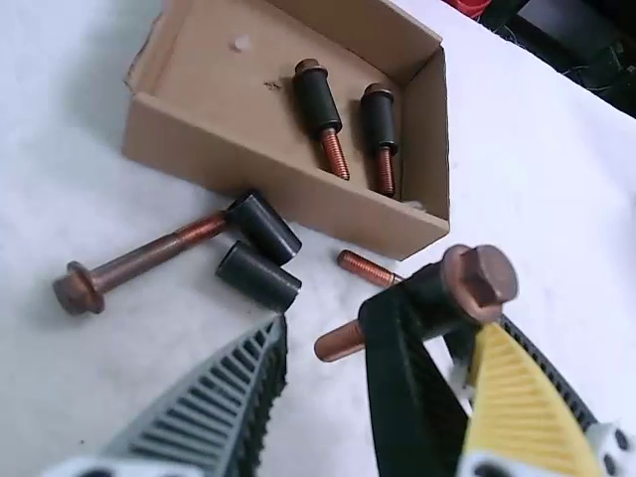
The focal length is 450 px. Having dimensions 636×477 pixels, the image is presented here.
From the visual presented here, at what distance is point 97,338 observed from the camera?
7.29 inches

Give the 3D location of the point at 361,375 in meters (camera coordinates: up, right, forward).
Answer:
(-0.061, 0.020, 0.202)

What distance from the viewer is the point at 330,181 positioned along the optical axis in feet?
0.671

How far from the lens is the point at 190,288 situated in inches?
7.82

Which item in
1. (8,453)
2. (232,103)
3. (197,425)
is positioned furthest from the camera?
(232,103)

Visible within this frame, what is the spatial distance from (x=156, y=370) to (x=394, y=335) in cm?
11.8

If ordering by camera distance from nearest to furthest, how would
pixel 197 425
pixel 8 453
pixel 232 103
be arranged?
pixel 197 425
pixel 8 453
pixel 232 103

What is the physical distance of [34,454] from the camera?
0.534 ft

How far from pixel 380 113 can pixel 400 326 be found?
19.2 cm

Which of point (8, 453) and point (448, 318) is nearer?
point (448, 318)

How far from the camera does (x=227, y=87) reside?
26.2 centimetres

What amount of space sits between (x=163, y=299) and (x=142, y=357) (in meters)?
0.025

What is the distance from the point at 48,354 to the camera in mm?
180

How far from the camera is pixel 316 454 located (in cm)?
18.3

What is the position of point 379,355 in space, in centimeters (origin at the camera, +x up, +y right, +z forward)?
(-2.6, 1.4, 10.2)

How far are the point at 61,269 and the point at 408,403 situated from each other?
16.7 centimetres

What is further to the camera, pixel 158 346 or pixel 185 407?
pixel 158 346

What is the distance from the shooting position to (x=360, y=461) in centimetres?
18.7

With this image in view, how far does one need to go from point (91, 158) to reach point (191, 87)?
0.070m

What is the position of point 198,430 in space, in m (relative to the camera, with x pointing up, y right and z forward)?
(-0.036, -0.022, 0.085)

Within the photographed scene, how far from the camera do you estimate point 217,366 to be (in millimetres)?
102

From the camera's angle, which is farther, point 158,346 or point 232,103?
point 232,103
